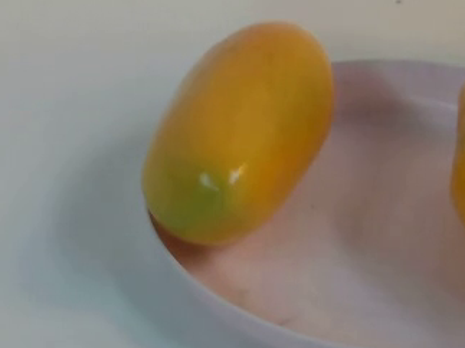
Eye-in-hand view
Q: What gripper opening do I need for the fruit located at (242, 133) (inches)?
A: 2.1 in, roughly.
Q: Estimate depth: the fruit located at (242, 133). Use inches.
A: I'd say 11.4 in.
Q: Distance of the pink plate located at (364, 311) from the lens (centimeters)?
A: 29.5 cm or so.
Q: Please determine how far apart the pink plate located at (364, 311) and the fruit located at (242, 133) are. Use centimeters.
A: roughly 7.3 cm
